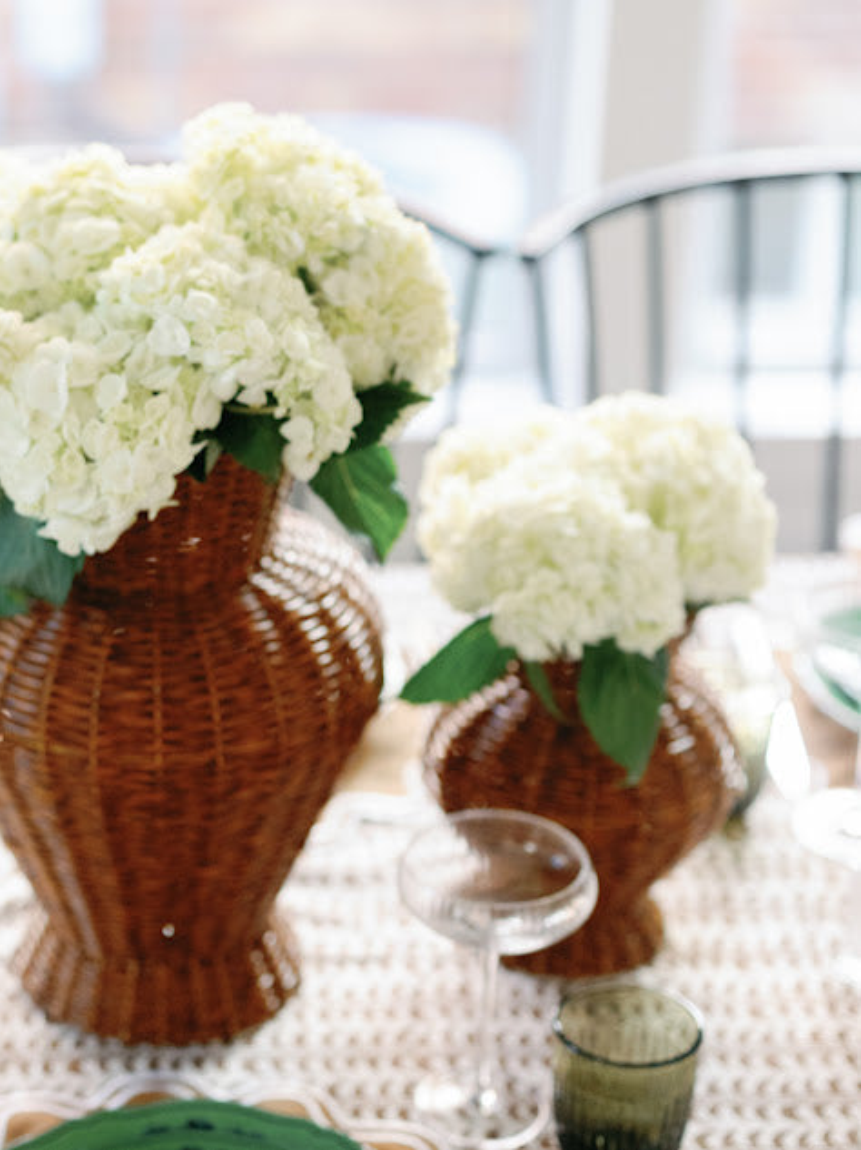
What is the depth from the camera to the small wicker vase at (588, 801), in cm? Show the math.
Edge pixels: (424, 781), (742, 781)
True size across the line of sight ≈ 19.1 cm
Apparent size = 742 − 424 = 318 px
Focal length ≈ 1640 px
Depth = focal length × true size ÷ apparent size = 1640 × 19.1 ÷ 318 = 98.5 cm
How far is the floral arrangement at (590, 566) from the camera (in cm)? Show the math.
Edge pixels: (631, 394), (634, 785)
True size across the line of sight ≈ 22.1 cm
Apparent size = √((634 − 631)² + (785 − 394)²) = 391 px
Depth = focal length × true size ÷ apparent size = 1640 × 22.1 ÷ 391 = 92.7 cm
